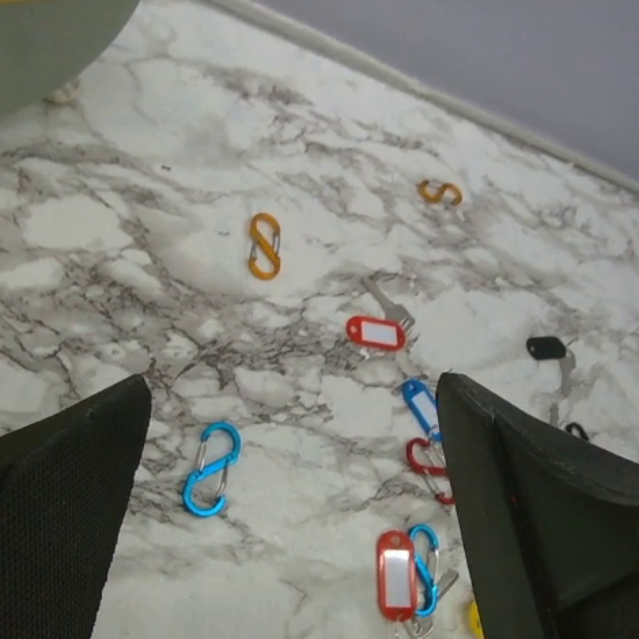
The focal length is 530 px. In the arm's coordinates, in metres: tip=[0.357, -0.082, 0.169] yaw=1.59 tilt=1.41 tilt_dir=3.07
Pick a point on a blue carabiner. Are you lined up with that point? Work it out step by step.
Blue carabiner: pixel (203, 469)
Where the gripper would land if it went straight down: (157, 493)
Error right in the image ≈ 0.021 m
Error up in the image ≈ 0.014 m
Image right, in the arm's axes = (cos(yaw), sin(yaw)) = (cos(1.59), sin(1.59)) = (-0.019, 1.000)
Image up, in the arm's axes = (-sin(yaw), cos(yaw)) = (-1.000, -0.019)
Move = error right × image right + error up × image up = 0.021 × (-0.019, 1.000) + 0.014 × (-1.000, -0.019) = (-0.014, 0.021) m
Goal = tip + move = (0.357, -0.082) + (-0.014, 0.021) = (0.343, -0.061) m
Distance to move = √((-0.014)² + 0.021²) = 0.025 m
Lined up (within 0.02 m)? 0.025 ≥ 0.02, so no
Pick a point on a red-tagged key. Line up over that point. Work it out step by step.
Red-tagged key: pixel (370, 332)
Where the gripper would land if it went straight down: (157, 493)
Error right in the image ≈ 0.134 m
Error up in the image ≈ 0.124 m
Image right, in the arm's axes = (cos(yaw), sin(yaw)) = (cos(1.59), sin(1.59)) = (-0.019, 1.000)
Image up, in the arm's axes = (-sin(yaw), cos(yaw)) = (-1.000, -0.019)
Move = error right × image right + error up × image up = 0.134 × (-0.019, 1.000) + 0.124 × (-1.000, -0.019) = (-0.127, 0.132) m
Goal = tip + move = (0.357, -0.082) + (-0.127, 0.132) = (0.230, 0.050) m
Distance to move = √((-0.127)² + 0.132²) = 0.183 m
Lined up before moving (within 0.02 m)? 0.183 ≥ 0.02, so no
